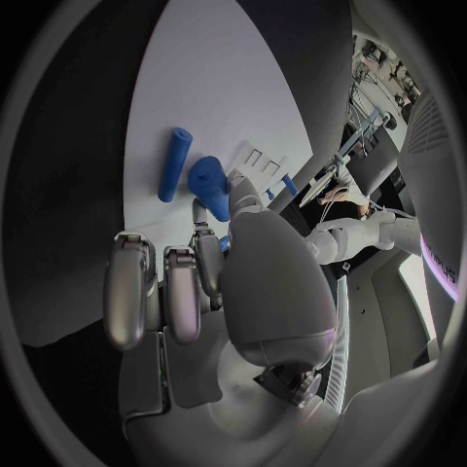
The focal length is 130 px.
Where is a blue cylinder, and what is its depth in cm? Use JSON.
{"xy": [180, 141], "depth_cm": 7.2}
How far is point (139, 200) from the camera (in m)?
0.099
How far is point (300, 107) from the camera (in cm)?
13.2
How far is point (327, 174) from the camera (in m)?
1.222
